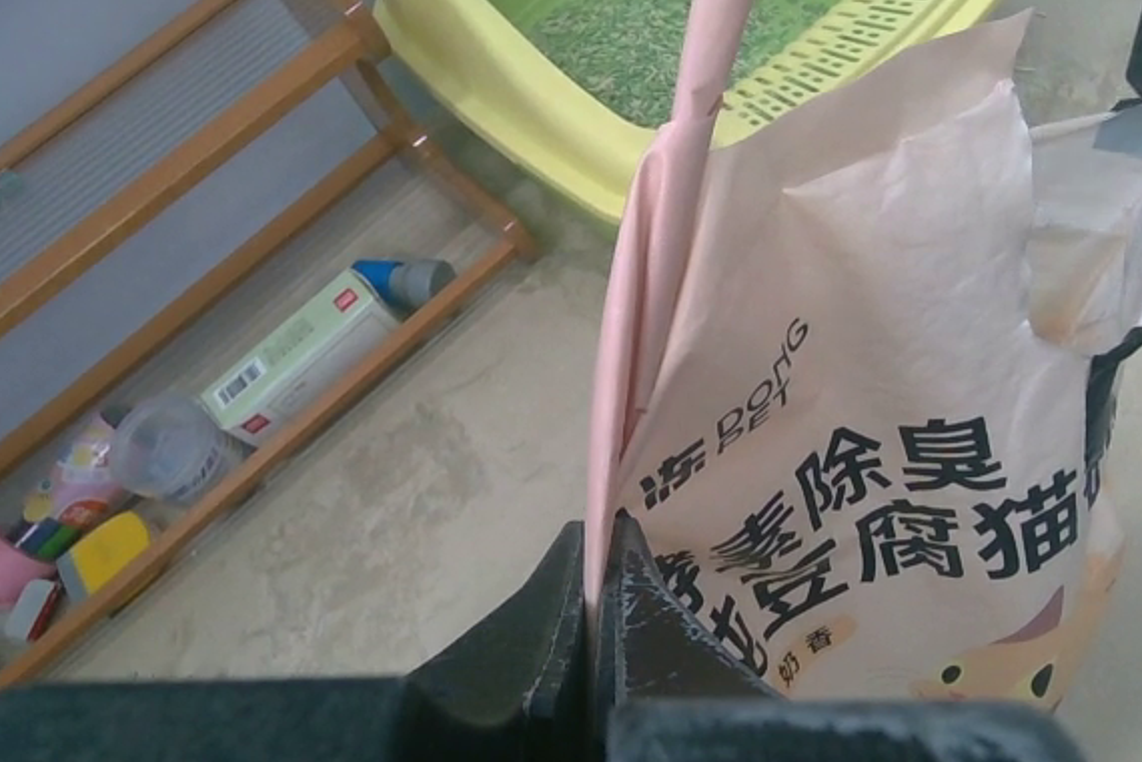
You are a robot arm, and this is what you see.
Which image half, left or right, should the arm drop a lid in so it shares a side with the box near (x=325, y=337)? left
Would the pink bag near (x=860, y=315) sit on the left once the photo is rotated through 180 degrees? yes
